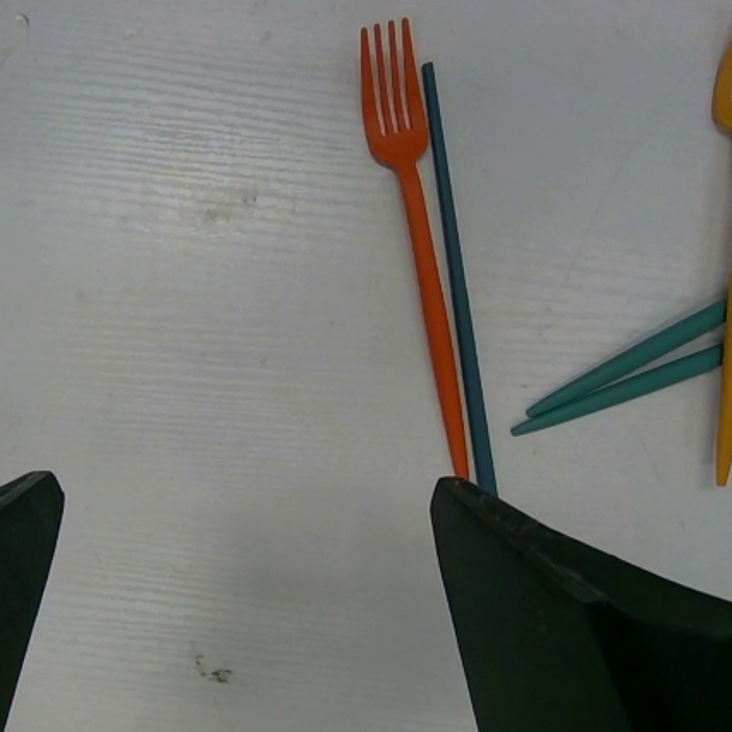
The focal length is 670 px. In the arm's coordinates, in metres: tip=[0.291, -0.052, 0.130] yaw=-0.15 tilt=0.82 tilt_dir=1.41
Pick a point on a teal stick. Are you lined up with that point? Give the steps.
Teal stick: pixel (707, 359)
Where the gripper would land if lowered straight down: (255, 435)
Gap right in the image ≈ 0.172 m
Gap up in the image ≈ 0.031 m
Image right, in the arm's axes = (cos(yaw), sin(yaw)) = (cos(-0.15), sin(-0.15)) = (0.989, -0.149)
Image up, in the arm's axes = (-sin(yaw), cos(yaw)) = (0.149, 0.989)
Move = gap right × image right + gap up × image up = 0.172 × (0.989, -0.149) + 0.031 × (0.149, 0.989) = (0.175, 0.005) m
Target = tip + move = (0.291, -0.052) + (0.175, 0.005) = (0.466, -0.047) m
Distance to move = √(0.175² + 0.005²) = 0.175 m
Lined up (within 0.02 m)? 0.175 ≥ 0.02, so no
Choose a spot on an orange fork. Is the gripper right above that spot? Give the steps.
Orange fork: pixel (397, 128)
Where the gripper would land if lowered straight down: (255, 435)
Gap right in the image ≈ 0.053 m
Gap up in the image ≈ 0.116 m
Image right, in the arm's axes = (cos(yaw), sin(yaw)) = (cos(-0.15), sin(-0.15)) = (0.989, -0.149)
Image up, in the arm's axes = (-sin(yaw), cos(yaw)) = (0.149, 0.989)
Move = gap right × image right + gap up × image up = 0.053 × (0.989, -0.149) + 0.116 × (0.149, 0.989) = (0.070, 0.107) m
Target = tip + move = (0.291, -0.052) + (0.070, 0.107) = (0.361, 0.055) m
Distance to move = √(0.070² + 0.107²) = 0.128 m
Lined up (within 0.02 m)? 0.128 ≥ 0.02, so no
